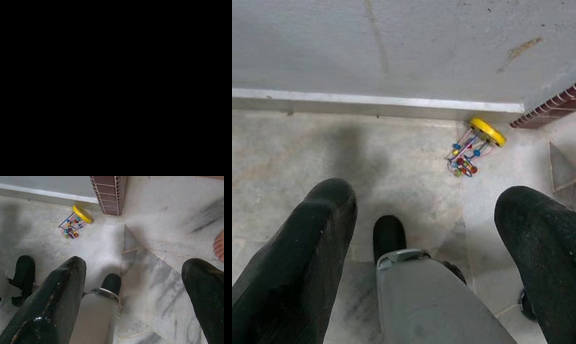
the surface at [103, 264] ↔ the keys located at [74, 224] distance (millimetres): 196
the keys located at [74, 224] distance to camera (millimetres): 666
the surface at [18, 203] observed depth (millimetres): 687
sensor-to-surface at [4, 248] distance (millimetres): 687
distance the surface at [134, 287] to the surface at [158, 292] (millimetres): 98
